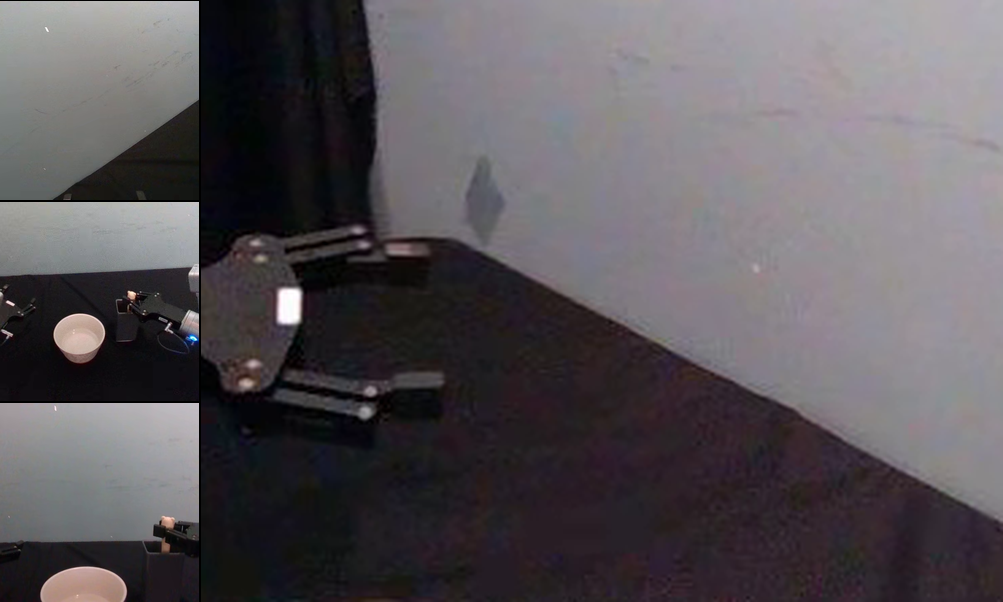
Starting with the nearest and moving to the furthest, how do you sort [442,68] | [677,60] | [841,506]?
[841,506], [677,60], [442,68]

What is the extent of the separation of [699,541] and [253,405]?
0.213m

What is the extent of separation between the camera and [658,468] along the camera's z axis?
1.828ft

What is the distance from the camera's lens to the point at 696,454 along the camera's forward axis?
567mm

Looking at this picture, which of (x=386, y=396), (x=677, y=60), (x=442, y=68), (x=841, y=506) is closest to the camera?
(x=386, y=396)

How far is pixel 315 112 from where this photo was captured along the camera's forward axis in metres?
1.024

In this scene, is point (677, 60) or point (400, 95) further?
point (400, 95)

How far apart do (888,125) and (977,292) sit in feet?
0.306

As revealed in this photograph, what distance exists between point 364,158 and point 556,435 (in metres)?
0.558

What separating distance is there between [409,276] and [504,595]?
0.478 ft

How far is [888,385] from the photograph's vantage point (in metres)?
0.550

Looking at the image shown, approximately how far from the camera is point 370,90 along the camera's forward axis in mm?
1036

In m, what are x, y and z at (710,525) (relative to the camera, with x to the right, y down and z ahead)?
(0.052, 0.108, 0.505)

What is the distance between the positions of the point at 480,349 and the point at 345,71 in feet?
1.381

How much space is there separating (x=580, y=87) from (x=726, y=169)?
0.514 ft

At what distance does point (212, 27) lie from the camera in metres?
0.996

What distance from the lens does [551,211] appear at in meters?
0.811

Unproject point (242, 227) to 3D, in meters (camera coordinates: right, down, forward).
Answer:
(-0.346, -0.070, 1.061)

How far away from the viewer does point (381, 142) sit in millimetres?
1058

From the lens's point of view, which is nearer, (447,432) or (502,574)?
(502,574)

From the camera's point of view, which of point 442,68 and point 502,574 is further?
point 442,68

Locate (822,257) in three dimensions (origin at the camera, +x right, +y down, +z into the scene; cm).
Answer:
(12.1, -2.3, 57.3)

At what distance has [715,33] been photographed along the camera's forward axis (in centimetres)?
60.7
